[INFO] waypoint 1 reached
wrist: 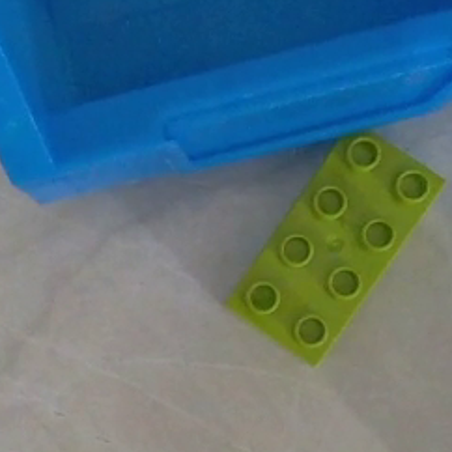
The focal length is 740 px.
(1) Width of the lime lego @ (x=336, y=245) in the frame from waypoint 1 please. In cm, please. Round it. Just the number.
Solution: 3
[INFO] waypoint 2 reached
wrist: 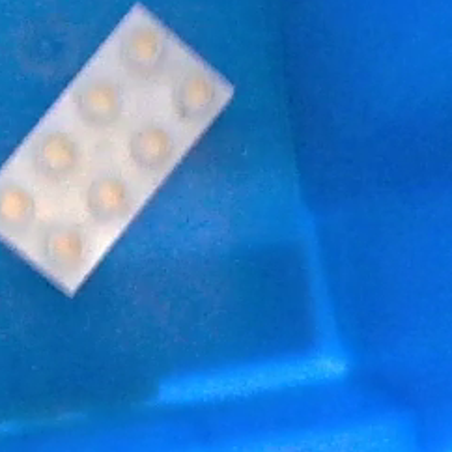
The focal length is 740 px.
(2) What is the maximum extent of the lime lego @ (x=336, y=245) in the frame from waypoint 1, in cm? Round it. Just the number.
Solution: 6
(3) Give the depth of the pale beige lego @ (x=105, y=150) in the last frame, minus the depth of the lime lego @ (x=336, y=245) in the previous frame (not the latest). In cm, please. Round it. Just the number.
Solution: -3
